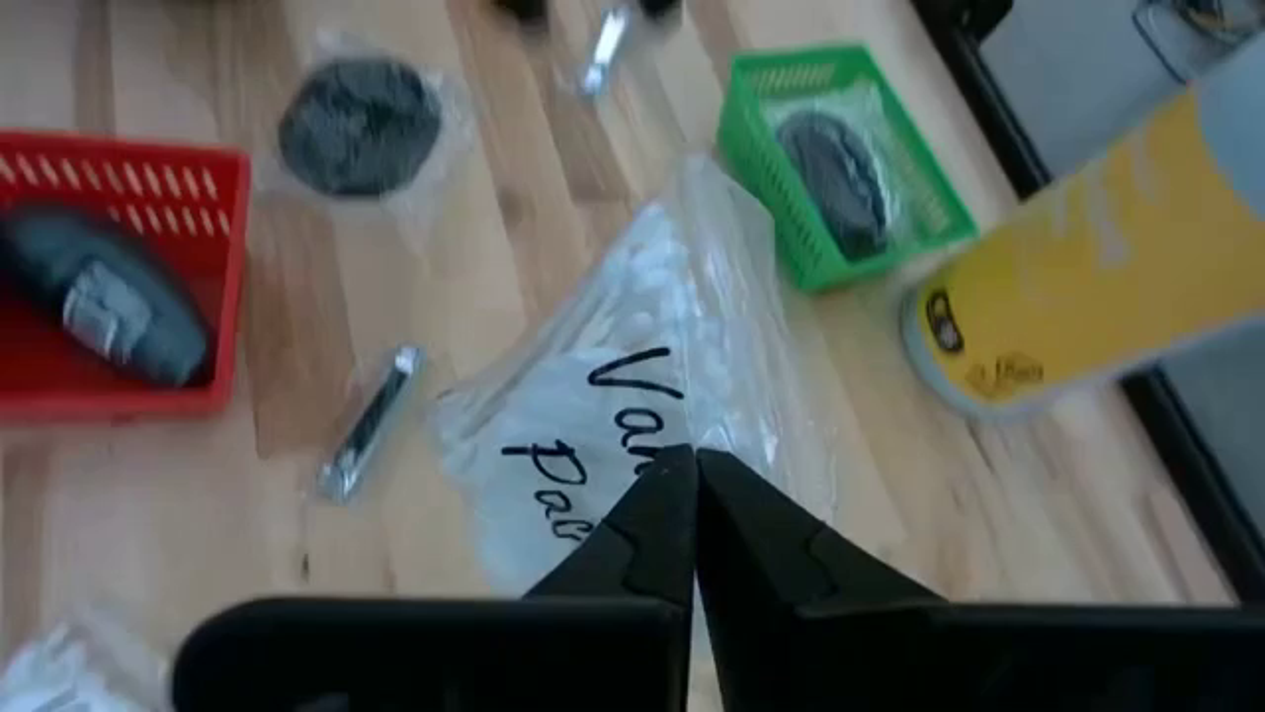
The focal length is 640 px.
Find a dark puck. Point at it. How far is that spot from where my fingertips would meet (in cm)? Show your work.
Where the fingertips would meet: pixel (694, 468), depth: about 10.9 cm
Dark puck: pixel (362, 119), depth: about 34.9 cm
Ahead = object depth - fingertip depth = 34.9 - 10.9 = 24.0 cm
Right of the fingertips: about -15.8 cm
Down from the fingertips: about -14.9 cm
Total distance = sqrt(ahead^2 + right^2 + down^2) = sqrt(24.0^2 + (-15.8)^2 + (-14.9)^2) = 32.4 cm
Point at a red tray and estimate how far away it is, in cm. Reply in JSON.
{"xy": [168, 190], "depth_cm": 27.7}
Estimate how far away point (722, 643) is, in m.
0.085
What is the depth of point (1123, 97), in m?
2.319
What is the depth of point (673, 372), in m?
0.129
